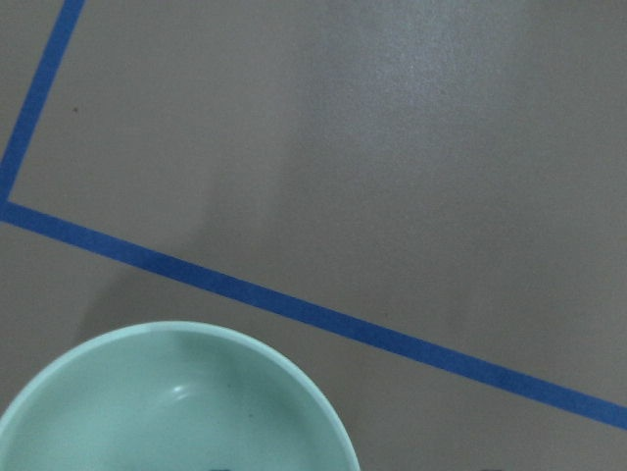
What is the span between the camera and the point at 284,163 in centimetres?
21.3

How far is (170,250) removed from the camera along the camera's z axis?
21.2 centimetres

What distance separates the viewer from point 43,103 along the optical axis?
217mm

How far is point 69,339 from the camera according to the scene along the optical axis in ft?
0.692

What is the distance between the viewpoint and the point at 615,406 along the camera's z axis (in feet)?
0.679

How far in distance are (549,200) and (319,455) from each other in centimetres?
15.2

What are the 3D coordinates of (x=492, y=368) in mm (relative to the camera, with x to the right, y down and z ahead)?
(82, 62, 208)

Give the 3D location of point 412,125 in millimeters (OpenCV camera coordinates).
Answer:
(47, -51, 214)

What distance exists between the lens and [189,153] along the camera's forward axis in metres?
0.214

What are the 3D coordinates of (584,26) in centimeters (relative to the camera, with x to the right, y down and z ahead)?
(12.9, -9.9, 21.5)

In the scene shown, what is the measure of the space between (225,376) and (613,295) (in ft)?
0.591

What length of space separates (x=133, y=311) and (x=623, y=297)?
22.8 centimetres

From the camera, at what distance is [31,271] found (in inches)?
8.37

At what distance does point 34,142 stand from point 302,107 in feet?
0.423

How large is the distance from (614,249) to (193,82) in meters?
0.213

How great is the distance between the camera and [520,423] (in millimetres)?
207

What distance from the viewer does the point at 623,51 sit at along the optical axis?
21.4 centimetres

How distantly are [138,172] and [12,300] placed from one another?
85 mm
